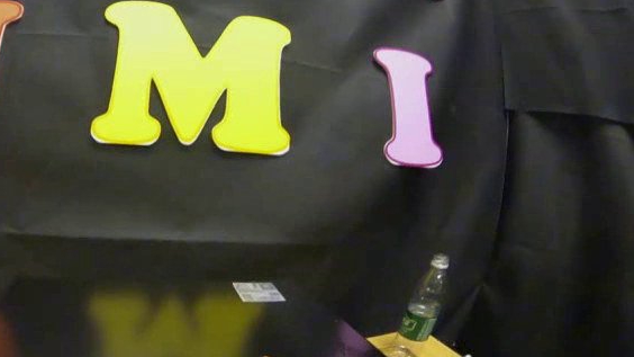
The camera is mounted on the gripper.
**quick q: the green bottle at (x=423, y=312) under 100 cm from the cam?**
Yes.

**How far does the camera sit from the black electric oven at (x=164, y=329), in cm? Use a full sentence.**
The black electric oven at (x=164, y=329) appears at a camera distance of 22.7 cm.

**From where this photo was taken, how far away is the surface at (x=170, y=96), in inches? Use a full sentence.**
Measured from the camera, the surface at (x=170, y=96) is 19.8 in away.

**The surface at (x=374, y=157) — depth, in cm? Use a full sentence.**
From where the picture was taken, the surface at (x=374, y=157) is about 69.1 cm away.

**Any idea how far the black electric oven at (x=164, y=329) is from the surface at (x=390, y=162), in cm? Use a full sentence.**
In the real scene, the black electric oven at (x=164, y=329) and the surface at (x=390, y=162) are separated by 56.9 cm, point to point.

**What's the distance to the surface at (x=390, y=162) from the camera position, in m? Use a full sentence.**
The range from the camera to the surface at (x=390, y=162) is 0.708 m.

